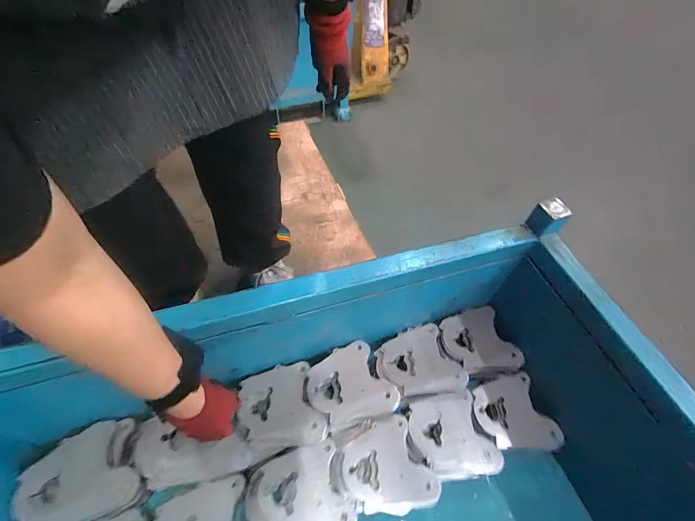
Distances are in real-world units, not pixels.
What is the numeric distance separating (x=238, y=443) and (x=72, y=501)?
0.797ft

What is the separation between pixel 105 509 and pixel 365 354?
0.46 metres

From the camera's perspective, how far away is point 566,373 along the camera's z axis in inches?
23.22

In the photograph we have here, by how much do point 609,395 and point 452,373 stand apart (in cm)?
23.9

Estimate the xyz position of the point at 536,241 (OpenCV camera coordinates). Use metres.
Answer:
(0.317, -0.032, 0.577)

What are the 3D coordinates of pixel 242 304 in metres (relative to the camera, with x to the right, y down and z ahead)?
(-0.149, 0.062, 0.489)

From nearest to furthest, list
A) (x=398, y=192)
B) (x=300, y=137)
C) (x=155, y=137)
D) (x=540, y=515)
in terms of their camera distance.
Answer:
(x=155, y=137) → (x=540, y=515) → (x=300, y=137) → (x=398, y=192)

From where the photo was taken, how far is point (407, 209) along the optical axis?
144.5 cm

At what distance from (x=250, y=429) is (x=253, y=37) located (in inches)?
22.60

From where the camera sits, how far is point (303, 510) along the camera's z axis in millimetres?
531

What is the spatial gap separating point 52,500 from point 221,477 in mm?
237

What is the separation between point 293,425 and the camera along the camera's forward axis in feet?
1.90

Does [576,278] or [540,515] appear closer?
[576,278]

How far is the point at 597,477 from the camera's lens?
574mm

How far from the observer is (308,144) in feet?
3.98

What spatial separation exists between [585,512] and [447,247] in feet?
1.76

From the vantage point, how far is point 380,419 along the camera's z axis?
0.61 metres

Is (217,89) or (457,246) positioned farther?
(457,246)

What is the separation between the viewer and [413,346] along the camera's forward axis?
0.68m

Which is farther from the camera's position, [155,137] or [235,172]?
[235,172]

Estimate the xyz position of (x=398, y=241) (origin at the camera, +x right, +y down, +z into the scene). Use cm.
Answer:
(21.7, -8.1, 145.4)

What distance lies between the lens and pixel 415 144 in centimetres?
143.0

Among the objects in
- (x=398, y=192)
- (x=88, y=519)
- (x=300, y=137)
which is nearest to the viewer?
(x=88, y=519)
